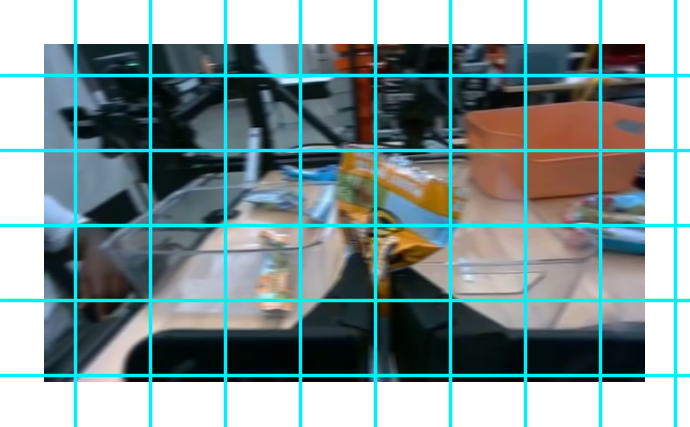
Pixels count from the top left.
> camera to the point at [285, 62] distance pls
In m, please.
About 4.31 m.
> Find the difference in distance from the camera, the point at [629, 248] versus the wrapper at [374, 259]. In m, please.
About 0.27 m.
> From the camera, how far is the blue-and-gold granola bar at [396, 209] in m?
About 0.10 m.
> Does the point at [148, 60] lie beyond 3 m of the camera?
No.
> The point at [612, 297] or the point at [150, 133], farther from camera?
The point at [150, 133].
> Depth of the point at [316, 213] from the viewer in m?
About 0.50 m.
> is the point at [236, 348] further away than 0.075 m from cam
No.
